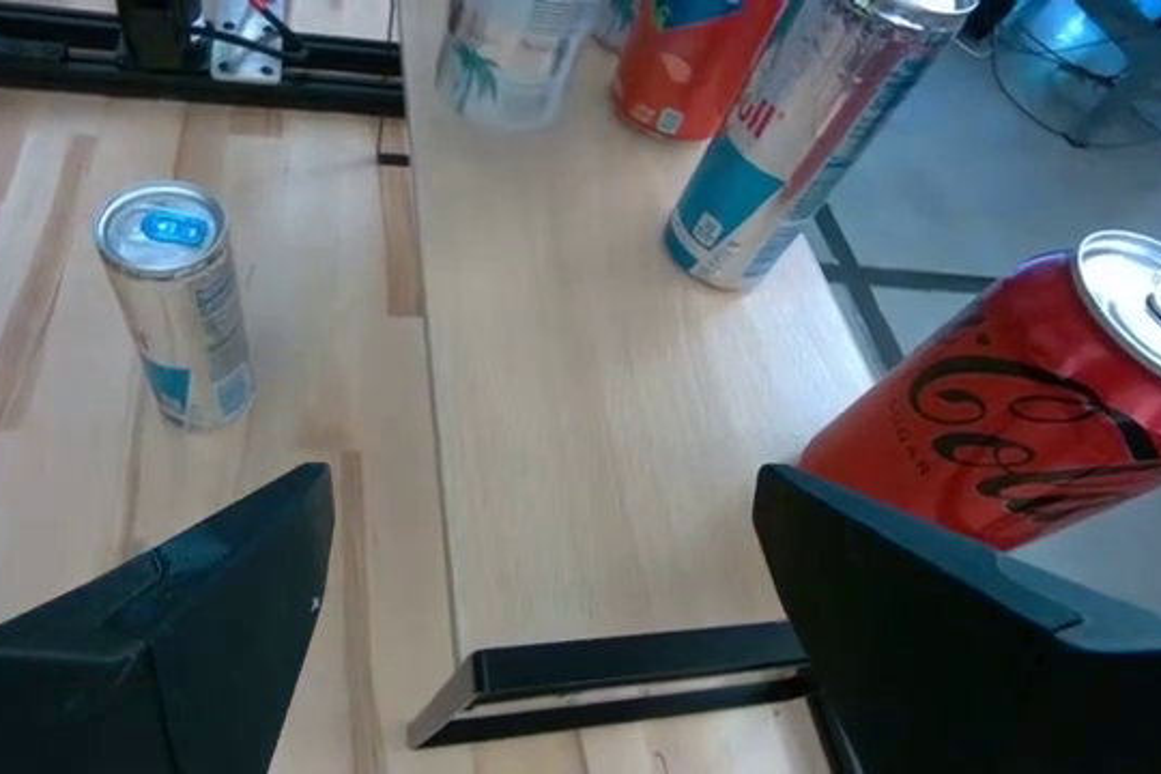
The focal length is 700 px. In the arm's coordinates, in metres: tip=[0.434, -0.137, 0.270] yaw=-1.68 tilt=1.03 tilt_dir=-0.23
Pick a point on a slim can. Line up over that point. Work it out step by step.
Slim can: at (160, 224)
Where the gripper would land: (473, 665)
Offset right in the image ≈ -0.132 m
Offset up in the image ≈ 0.178 m
Image right, in the arm's axes = (cos(yaw), sin(yaw)) = (cos(-1.68), sin(-1.68)) = (-0.109, -0.994)
Image up, in the arm's axes = (-sin(yaw), cos(yaw)) = (0.994, -0.109)
Move = offset right × image right + offset up × image up = -0.132 × (-0.109, -0.994) + 0.178 × (0.994, -0.109) = (0.191, 0.112) m
New position = tip + move = (0.434, -0.137) + (0.191, 0.112) = (0.625, -0.025) m
Length of the move = √(0.191² + 0.112²) = 0.221 m
Lined up before the move (within 0.02 m)? 0.221 ≥ 0.02, so no
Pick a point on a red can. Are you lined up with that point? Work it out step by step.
Red can: at (1020, 428)
Where the gripper would land: (473, 665)
Offset right in the image ≈ 0.131 m
Offset up in the image ≈ 0.048 m
Image right, in the arm's axes = (cos(yaw), sin(yaw)) = (cos(-1.68), sin(-1.68)) = (-0.109, -0.994)
Image up, in the arm's axes = (-sin(yaw), cos(yaw)) = (0.994, -0.109)
Move = offset right × image right + offset up × image up = 0.131 × (-0.109, -0.994) + 0.048 × (0.994, -0.109) = (0.033, -0.135) m
New position = tip + move = (0.434, -0.137) + (0.033, -0.135) = (0.467, -0.272) m
Length of the move = √(0.033² + (-0.135)²) = 0.139 m
Lined up (within 0.02 m)? 0.139 ≥ 0.02, so no
